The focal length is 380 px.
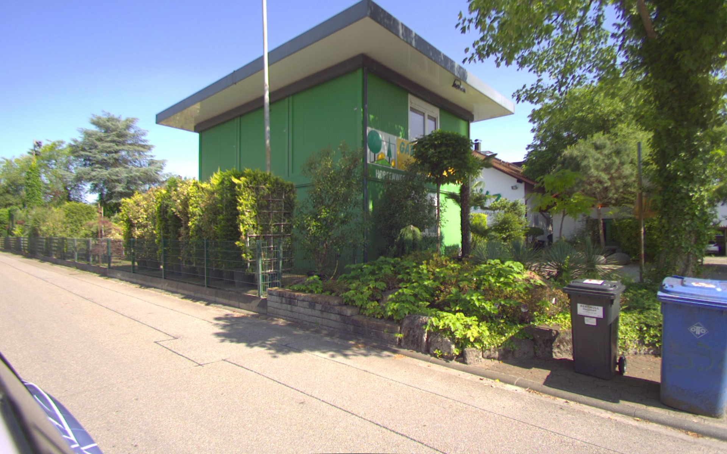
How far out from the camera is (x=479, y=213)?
1238 cm

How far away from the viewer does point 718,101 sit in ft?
18.0

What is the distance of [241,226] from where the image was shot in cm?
813

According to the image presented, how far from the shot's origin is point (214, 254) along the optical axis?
28.7 feet

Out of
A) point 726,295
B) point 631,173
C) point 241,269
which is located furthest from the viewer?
point 631,173

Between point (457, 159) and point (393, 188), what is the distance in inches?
75.8

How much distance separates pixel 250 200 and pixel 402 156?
5002 millimetres

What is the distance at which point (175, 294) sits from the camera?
9.58 meters

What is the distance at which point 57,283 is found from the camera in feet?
39.4

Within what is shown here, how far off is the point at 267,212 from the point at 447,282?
4032 mm

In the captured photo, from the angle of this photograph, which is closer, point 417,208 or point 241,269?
point 241,269

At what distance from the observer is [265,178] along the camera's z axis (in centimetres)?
787

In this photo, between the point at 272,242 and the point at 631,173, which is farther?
the point at 631,173

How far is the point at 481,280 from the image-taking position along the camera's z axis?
582 centimetres

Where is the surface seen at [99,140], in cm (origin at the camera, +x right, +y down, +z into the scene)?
(-3390, -1092, 4953)

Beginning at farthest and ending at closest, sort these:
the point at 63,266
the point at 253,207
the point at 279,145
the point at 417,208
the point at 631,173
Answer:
the point at 63,266 > the point at 631,173 > the point at 279,145 > the point at 417,208 > the point at 253,207

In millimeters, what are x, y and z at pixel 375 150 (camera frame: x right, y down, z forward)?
(464, -1951, 9986)

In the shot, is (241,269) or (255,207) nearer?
(255,207)

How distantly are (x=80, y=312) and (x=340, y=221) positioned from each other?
17.4ft

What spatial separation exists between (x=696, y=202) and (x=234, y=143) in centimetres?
1275

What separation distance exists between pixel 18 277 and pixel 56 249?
6.86m

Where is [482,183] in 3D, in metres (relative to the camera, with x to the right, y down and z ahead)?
(5.16, -1.72, 15.68)

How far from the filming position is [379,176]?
10015mm
